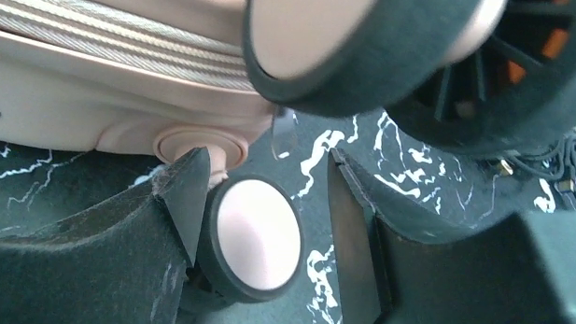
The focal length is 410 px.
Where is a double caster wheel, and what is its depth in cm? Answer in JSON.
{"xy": [251, 245], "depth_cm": 16.9}
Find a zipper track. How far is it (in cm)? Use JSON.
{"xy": [22, 8], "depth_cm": 9.9}
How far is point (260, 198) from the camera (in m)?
0.184
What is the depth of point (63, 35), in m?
0.106
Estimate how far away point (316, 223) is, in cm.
25.1
